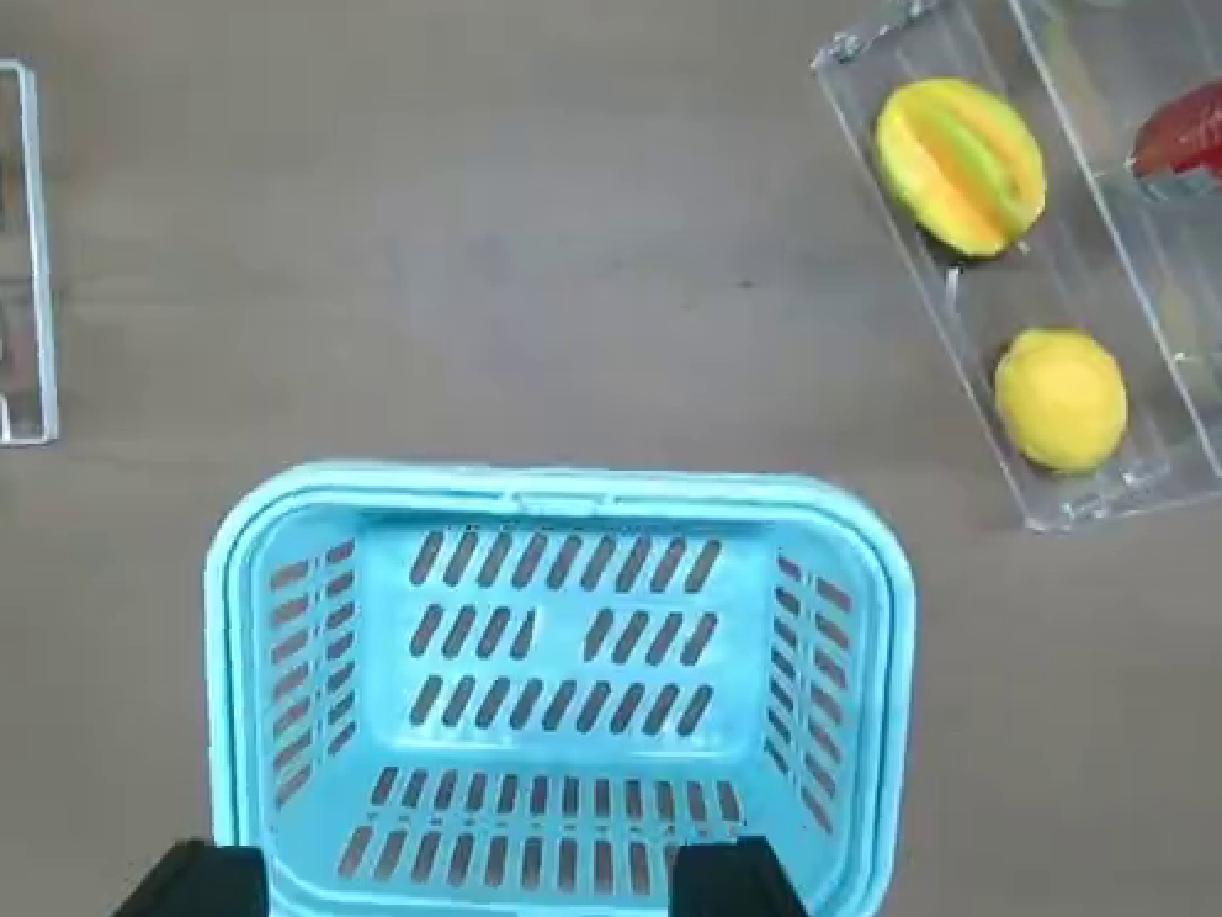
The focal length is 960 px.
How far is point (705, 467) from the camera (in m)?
0.594
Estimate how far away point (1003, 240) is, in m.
0.521
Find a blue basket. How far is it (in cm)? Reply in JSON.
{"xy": [558, 491], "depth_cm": 42.4}
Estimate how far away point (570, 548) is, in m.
0.607
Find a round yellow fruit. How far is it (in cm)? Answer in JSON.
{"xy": [1063, 400], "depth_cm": 51.9}
